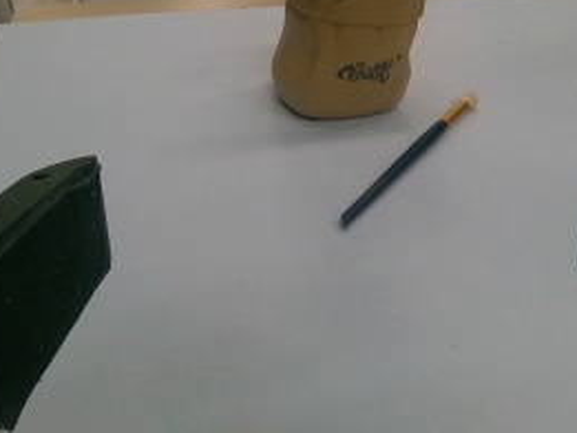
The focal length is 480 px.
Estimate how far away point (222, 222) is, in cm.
21.3
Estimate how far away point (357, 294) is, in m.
0.187
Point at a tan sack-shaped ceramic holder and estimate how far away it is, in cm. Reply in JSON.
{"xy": [341, 65], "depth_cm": 26.0}
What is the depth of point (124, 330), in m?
0.169
